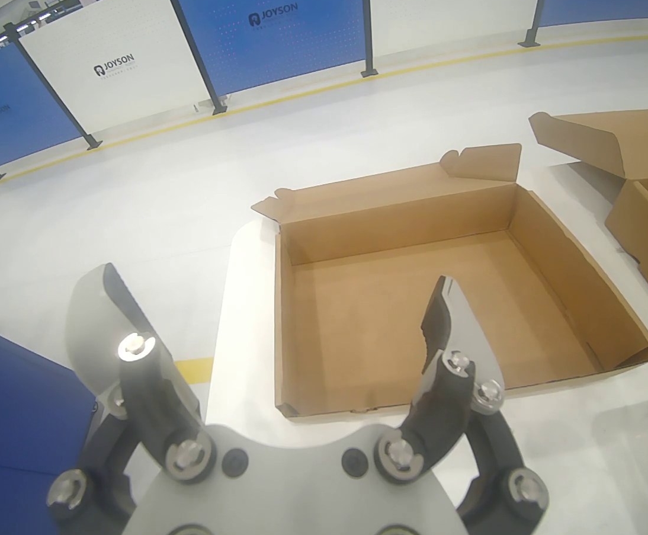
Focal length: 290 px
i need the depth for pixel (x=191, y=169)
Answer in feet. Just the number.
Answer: 7.0
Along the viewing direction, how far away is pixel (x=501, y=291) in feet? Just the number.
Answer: 1.1
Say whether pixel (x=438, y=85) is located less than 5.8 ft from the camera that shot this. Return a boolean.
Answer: false
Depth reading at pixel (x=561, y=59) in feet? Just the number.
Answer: 7.7
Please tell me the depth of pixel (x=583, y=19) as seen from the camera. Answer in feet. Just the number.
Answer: 7.9
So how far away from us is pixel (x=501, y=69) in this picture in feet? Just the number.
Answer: 7.7
